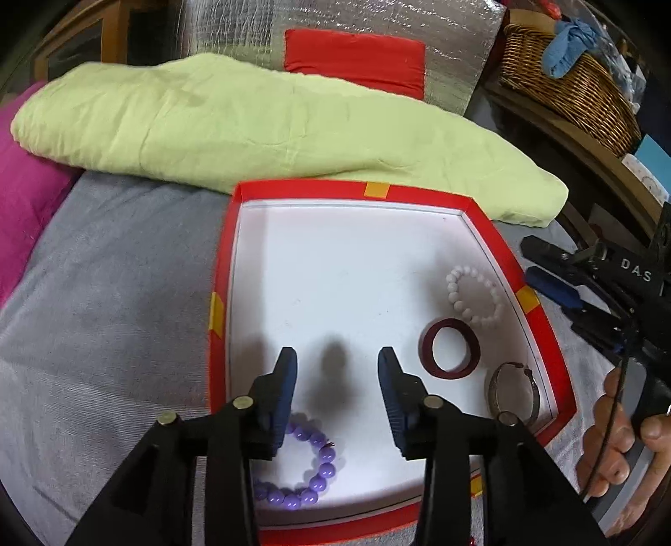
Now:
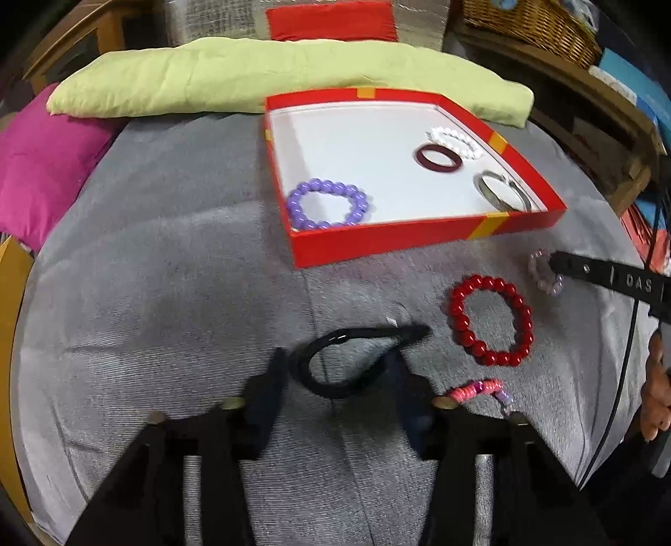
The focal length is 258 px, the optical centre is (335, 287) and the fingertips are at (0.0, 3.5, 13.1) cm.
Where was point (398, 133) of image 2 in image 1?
[406, 266]
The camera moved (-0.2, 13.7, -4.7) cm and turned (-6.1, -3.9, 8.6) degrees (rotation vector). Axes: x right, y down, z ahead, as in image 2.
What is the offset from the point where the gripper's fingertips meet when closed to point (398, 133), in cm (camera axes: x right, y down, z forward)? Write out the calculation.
In image 1: (406, 266)
Lens distortion: too large to triangulate
Depth ≈ 24.1 cm
Right of the camera ≈ 6.9 cm
Down from the camera ≈ -16.9 cm
Offset = (right, down, depth) - fingertips = (6.9, -16.9, 24.1) - (0.0, 3.5, 13.1) = (6.9, -20.4, 11.0) cm
Between the fingers? no
